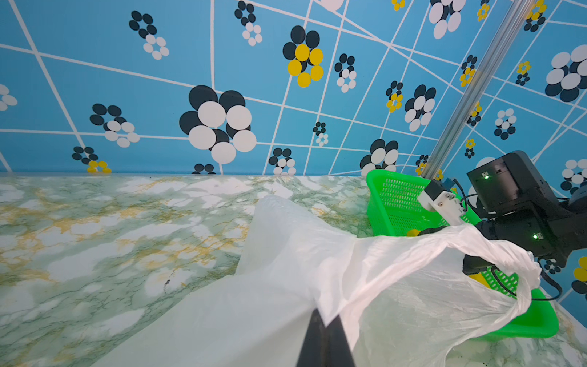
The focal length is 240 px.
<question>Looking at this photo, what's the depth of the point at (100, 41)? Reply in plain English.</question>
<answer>Measured from the camera, the point at (100, 41) is 0.446 m away.</answer>
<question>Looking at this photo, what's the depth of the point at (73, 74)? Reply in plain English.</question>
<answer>Measured from the camera, the point at (73, 74) is 0.462 m away.</answer>
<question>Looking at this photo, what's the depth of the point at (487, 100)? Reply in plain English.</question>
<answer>Measured from the camera, the point at (487, 100) is 0.685 m away.</answer>
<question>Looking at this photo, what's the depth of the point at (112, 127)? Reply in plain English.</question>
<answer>Measured from the camera, the point at (112, 127) is 0.522 m away.</answer>
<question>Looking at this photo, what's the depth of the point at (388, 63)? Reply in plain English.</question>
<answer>Measured from the camera, the point at (388, 63) is 0.600 m away.</answer>
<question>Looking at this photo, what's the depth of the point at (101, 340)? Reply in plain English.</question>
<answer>Measured from the camera, the point at (101, 340) is 0.316 m away.</answer>
